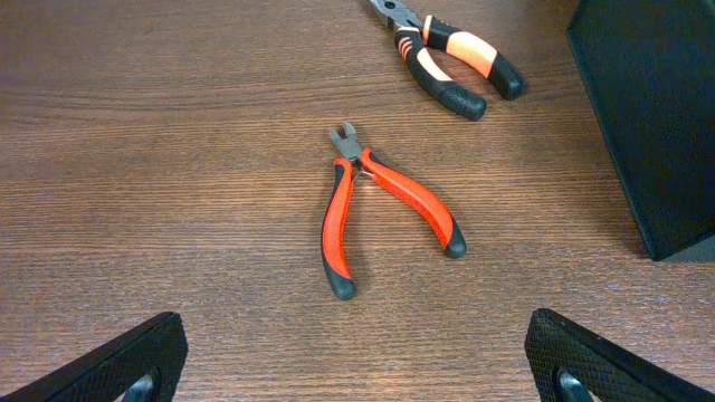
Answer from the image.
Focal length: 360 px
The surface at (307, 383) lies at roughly 17.0 cm from the camera.
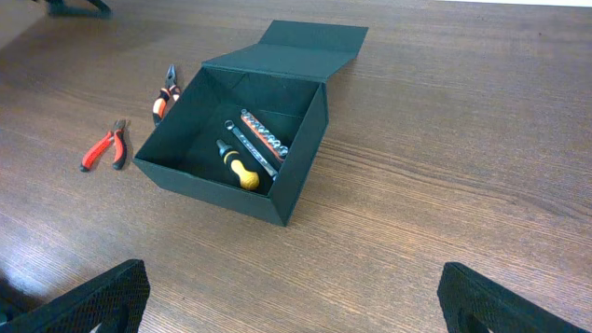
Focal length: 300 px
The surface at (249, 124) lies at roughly 47.3 cm from the camera.
